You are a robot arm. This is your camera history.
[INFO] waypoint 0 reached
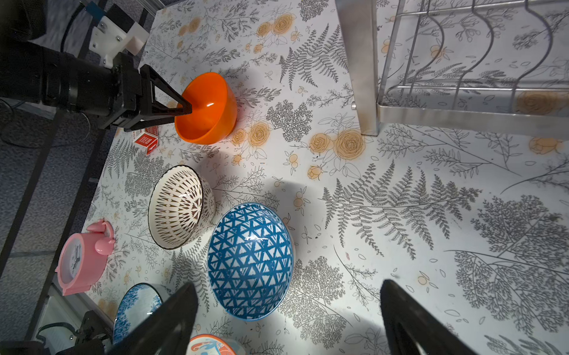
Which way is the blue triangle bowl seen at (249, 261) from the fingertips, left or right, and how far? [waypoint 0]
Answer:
5.2 cm to the left.
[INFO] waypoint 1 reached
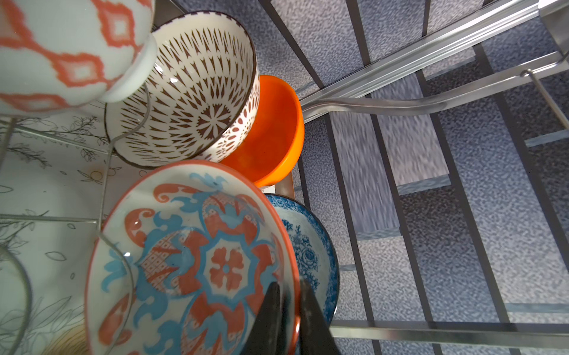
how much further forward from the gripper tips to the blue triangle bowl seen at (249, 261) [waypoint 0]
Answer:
Around 13.1 cm.
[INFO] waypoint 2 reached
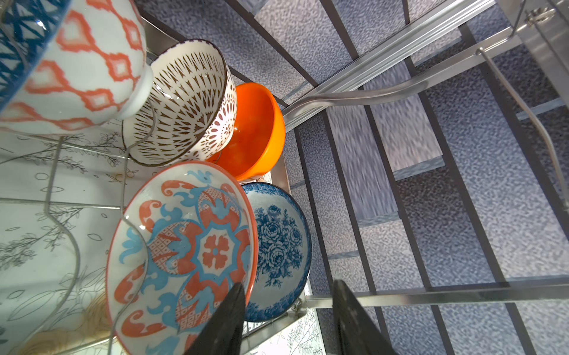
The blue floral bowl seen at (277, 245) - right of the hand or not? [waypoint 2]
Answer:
Nope.
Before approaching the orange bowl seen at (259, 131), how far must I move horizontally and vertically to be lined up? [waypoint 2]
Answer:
3.7 cm to the left, 2.6 cm up.
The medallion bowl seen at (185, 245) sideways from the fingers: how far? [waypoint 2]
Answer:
8.7 cm to the left.
